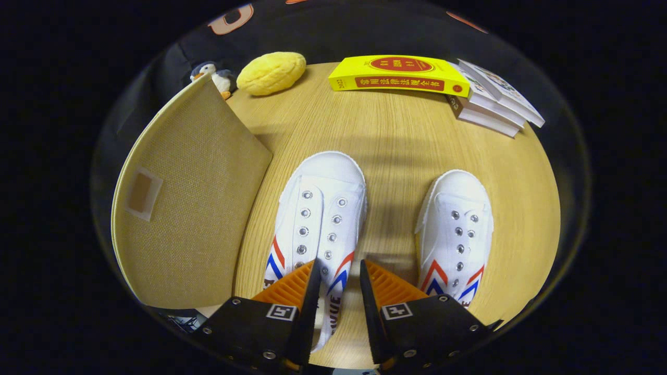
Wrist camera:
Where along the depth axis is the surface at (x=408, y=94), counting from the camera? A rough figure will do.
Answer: 270 mm
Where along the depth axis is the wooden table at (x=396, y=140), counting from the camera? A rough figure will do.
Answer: 222 mm
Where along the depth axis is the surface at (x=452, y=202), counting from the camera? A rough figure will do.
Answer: 134 mm
